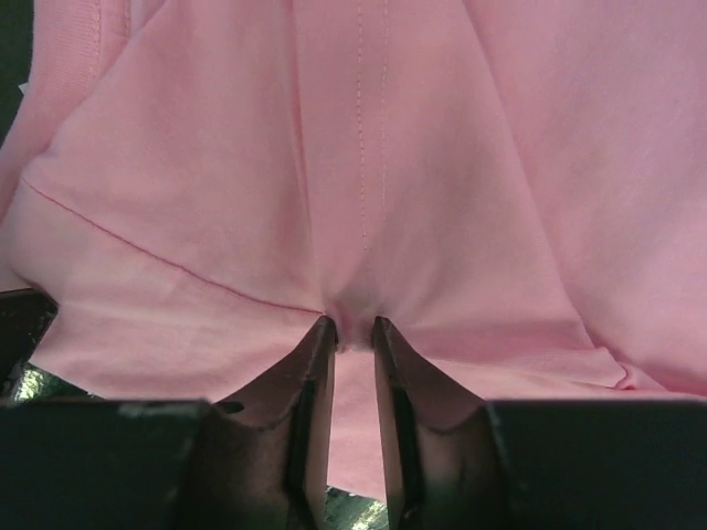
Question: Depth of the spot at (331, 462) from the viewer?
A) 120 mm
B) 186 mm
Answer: B

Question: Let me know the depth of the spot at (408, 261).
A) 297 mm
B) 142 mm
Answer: B

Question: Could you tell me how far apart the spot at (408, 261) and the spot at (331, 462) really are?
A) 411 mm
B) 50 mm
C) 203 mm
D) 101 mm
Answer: D

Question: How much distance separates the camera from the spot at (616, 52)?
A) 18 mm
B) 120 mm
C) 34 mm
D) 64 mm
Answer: B

